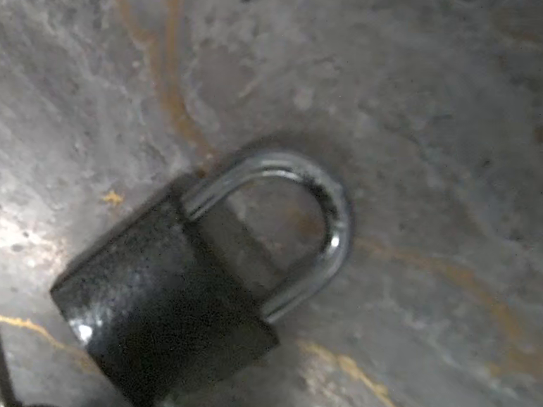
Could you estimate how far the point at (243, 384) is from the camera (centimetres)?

9.9

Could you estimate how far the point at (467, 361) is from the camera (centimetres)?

10.5

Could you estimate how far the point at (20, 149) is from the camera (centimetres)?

8.2

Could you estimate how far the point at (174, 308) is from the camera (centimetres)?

8.1

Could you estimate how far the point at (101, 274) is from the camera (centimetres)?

7.8

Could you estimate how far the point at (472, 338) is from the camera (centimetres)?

10.4

